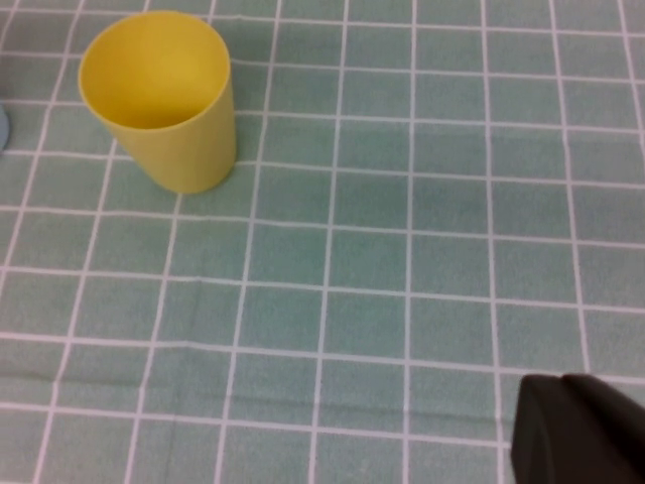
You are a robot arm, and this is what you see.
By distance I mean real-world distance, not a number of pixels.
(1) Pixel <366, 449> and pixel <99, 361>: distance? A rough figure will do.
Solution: 158 mm
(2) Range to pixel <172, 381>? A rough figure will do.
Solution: 343 mm
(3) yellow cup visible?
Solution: Yes
